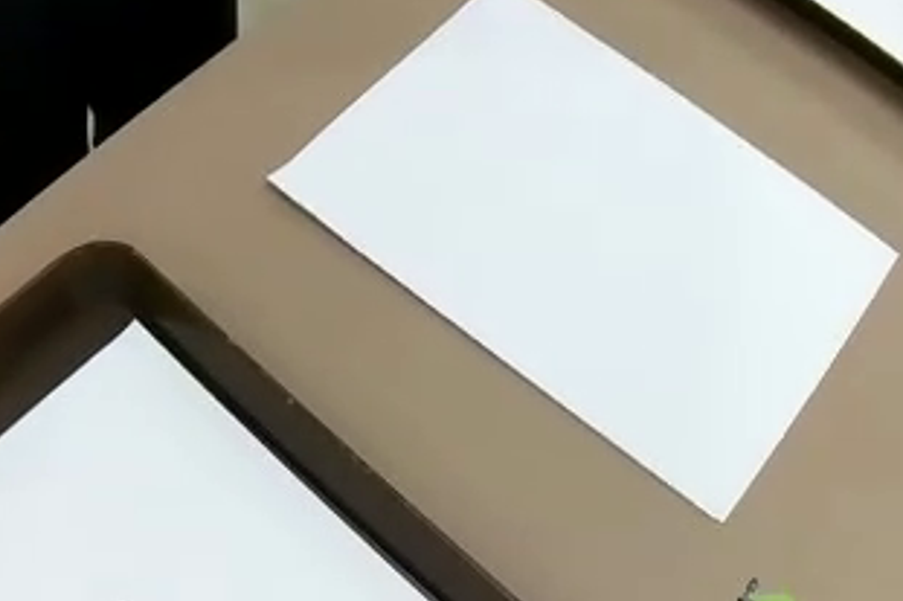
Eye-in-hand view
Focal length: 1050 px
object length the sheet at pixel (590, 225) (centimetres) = 30.1
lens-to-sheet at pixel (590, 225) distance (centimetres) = 57.2
